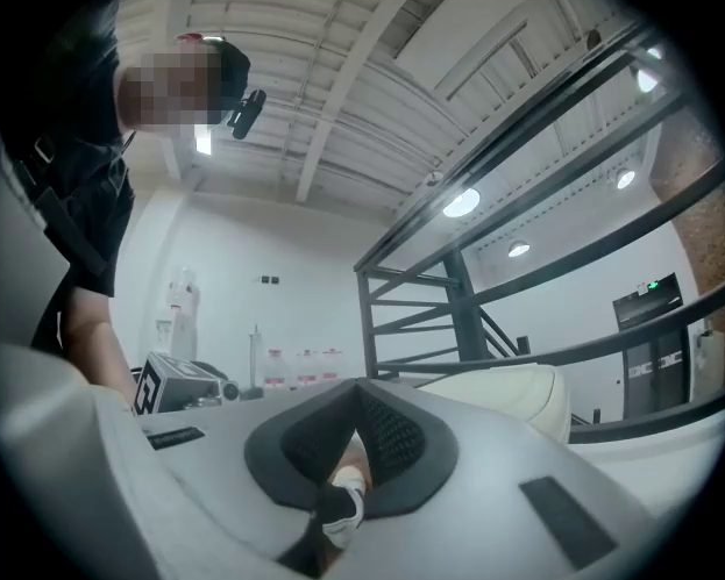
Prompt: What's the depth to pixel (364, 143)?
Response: About 2381 millimetres.

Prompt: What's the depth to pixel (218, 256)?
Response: About 2058 millimetres.

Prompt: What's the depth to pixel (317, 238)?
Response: About 2856 millimetres.

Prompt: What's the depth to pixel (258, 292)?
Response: About 2195 millimetres.

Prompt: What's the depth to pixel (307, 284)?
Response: About 2529 millimetres.

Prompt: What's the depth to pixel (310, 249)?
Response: About 2742 millimetres.

